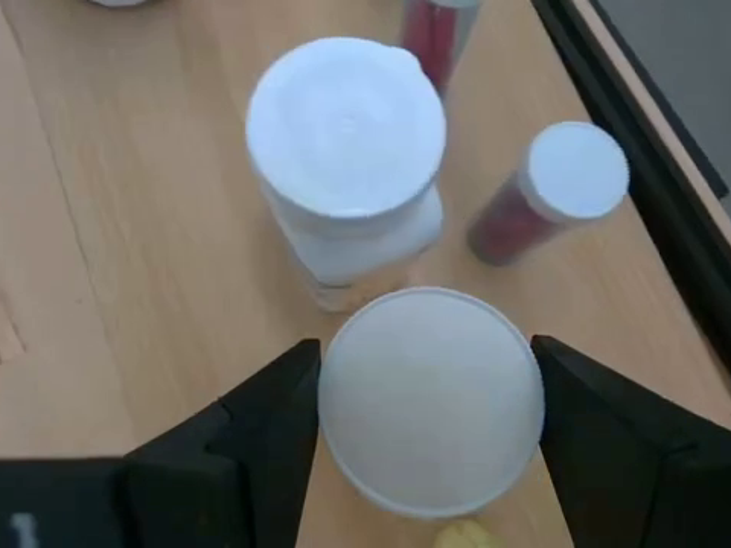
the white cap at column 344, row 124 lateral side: Left.
